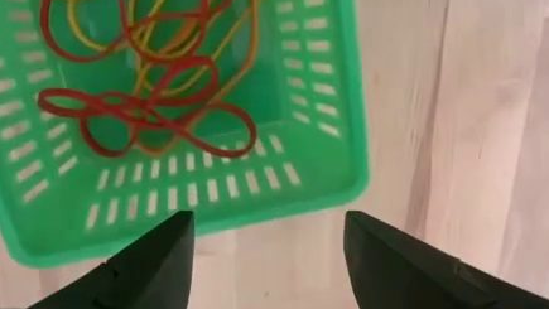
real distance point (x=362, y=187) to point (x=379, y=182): 0.07 metres.
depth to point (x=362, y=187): 0.13 metres.
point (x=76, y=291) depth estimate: 0.06 metres.
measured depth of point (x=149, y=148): 0.17 metres.
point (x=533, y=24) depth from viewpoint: 0.19 metres.
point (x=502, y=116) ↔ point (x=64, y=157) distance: 0.19 metres.
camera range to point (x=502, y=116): 0.20 metres.
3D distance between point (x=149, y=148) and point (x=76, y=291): 0.11 metres.
